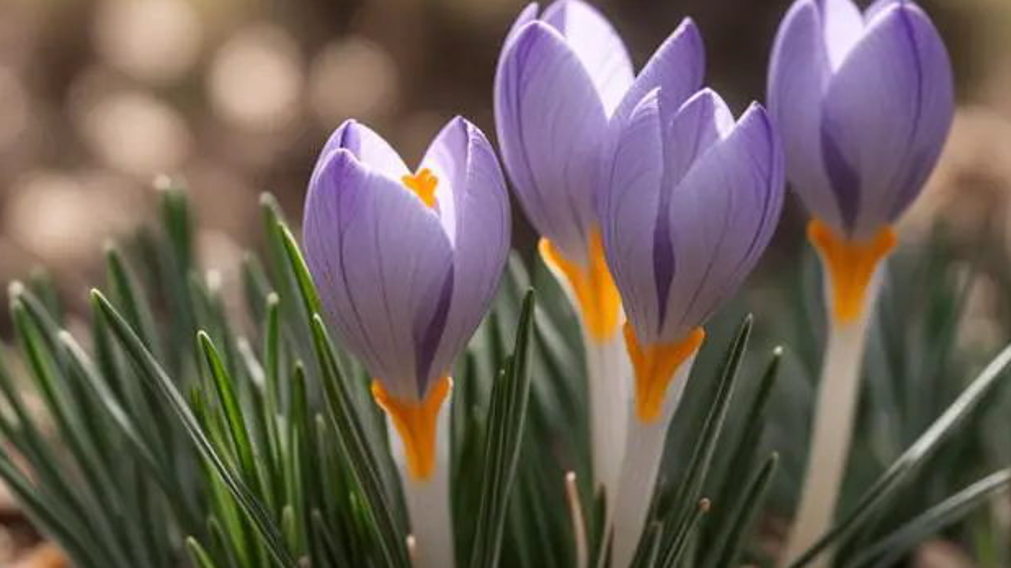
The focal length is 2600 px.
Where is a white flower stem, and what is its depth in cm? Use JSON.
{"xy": [820, 485], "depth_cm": 42.2}
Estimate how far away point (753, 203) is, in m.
0.356
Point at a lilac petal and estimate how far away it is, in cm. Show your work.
Position in the image: (467, 235)
Opposite edges: (445, 372), (471, 124)
Size in the image = √((471 - 445)² + (372 - 124)²) = 249 px
Actual size ≈ 3.4 cm
Distance = focal length × actual size / size in the image = 2600 × 3.4 / 249 = 35.5 cm
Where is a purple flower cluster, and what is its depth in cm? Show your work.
Position in the image: (627, 186)
Opposite edges: (314, 279), (951, 88)
Size in the image = √((951 - 314)² + (279 - 88)²) = 665 px
Actual size ≈ 9.4 cm
Distance = focal length × actual size / size in the image = 2600 × 9.4 / 665 = 36.8 cm
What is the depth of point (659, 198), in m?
0.357
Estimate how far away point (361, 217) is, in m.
0.349
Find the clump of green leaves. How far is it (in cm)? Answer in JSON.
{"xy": [221, 505], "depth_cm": 39.3}
